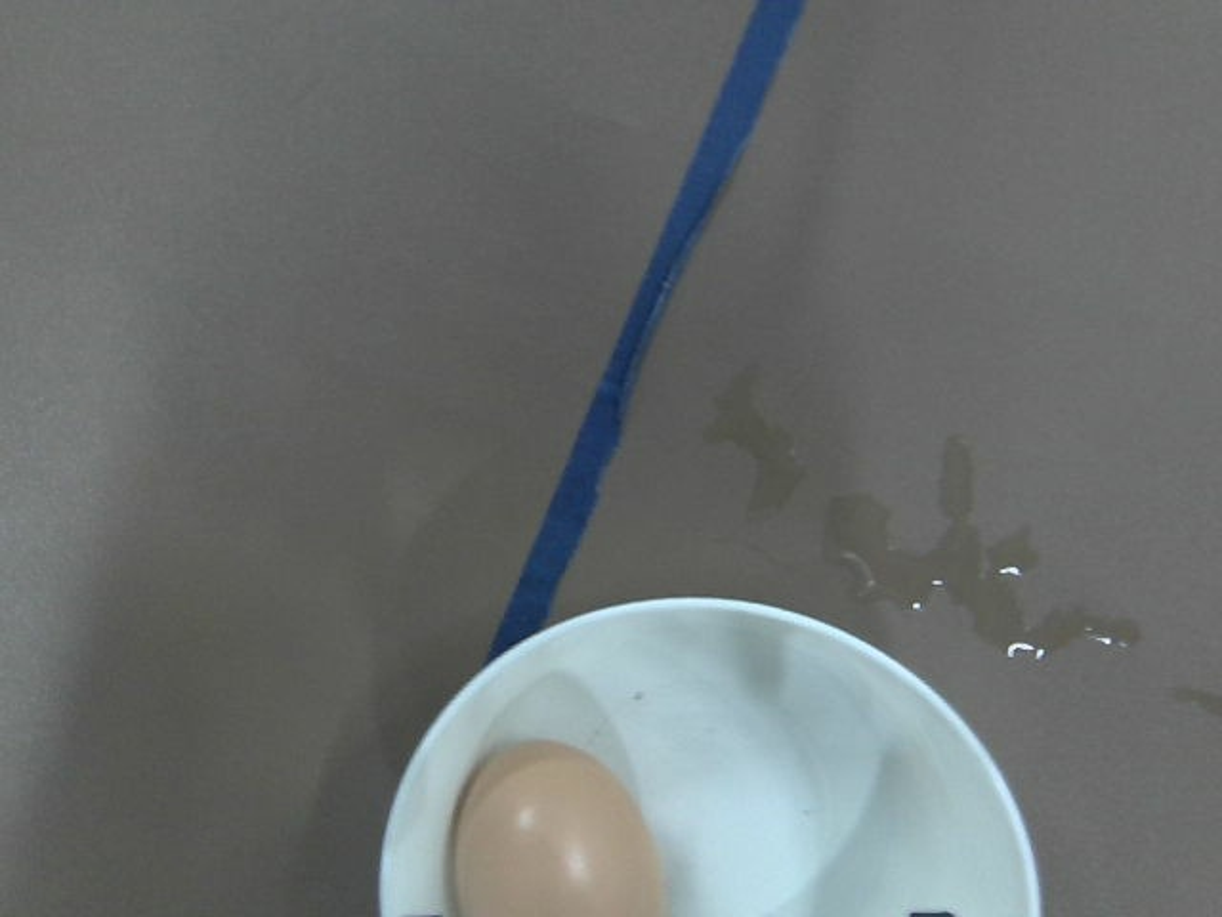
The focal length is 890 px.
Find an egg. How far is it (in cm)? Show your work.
Pixel: (524, 854)
Opposite edges: (453, 829), (648, 829)
Apparent size = 648 - 453 = 195 px
Physical size ≈ 4.2 cm
Distance = focal length · physical size / apparent size = 890 · 4.2 / 195 = 19.2 cm
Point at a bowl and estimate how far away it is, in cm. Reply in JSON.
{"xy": [804, 778], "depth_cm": 20.5}
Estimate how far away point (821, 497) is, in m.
0.20
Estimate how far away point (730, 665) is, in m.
0.20
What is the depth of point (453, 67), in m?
0.20
